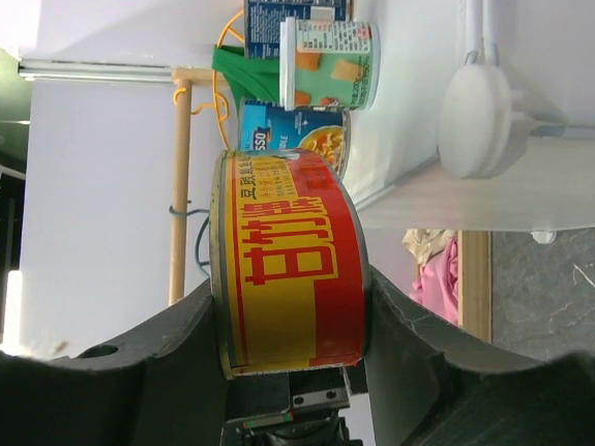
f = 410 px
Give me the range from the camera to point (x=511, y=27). 5.1in
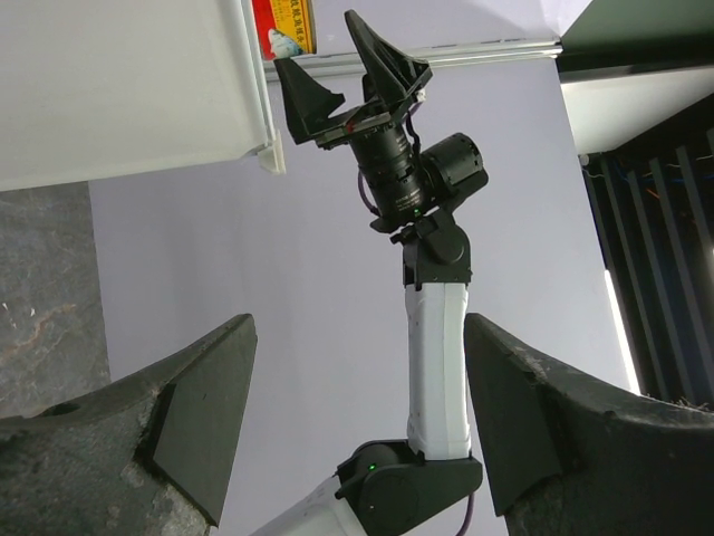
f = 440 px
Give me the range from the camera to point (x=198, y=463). 3.9in
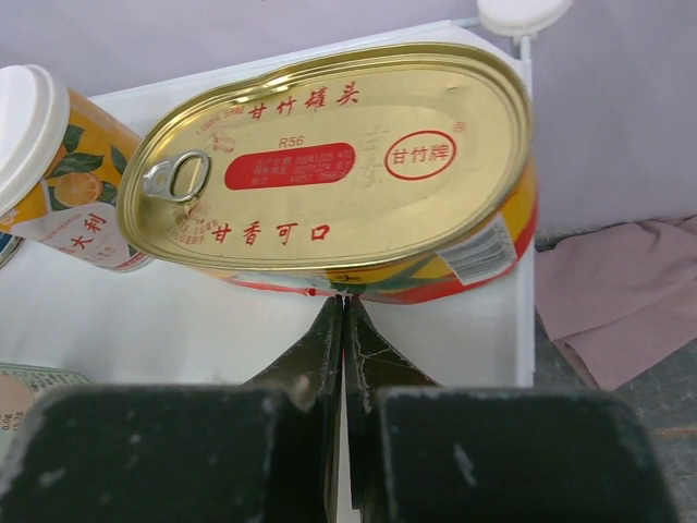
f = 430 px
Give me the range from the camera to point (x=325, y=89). 5.5in
